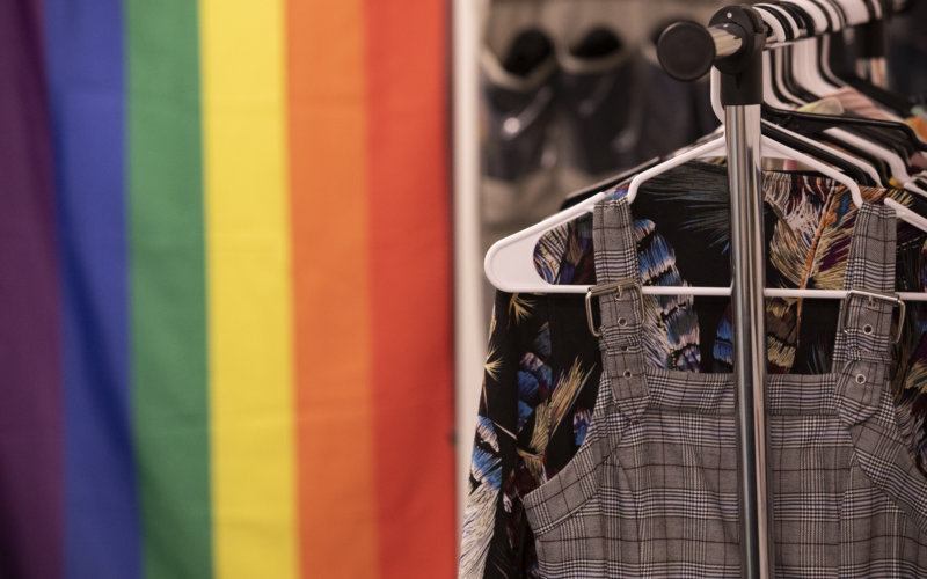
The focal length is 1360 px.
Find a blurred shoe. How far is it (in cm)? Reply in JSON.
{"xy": [518, 107], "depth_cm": 179.7}
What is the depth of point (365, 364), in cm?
188.4
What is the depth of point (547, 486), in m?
1.193
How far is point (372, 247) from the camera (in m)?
1.879
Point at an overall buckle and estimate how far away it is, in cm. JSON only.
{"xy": [871, 303], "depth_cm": 112.9}
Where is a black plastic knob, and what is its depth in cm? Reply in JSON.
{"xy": [686, 50], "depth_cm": 92.6}
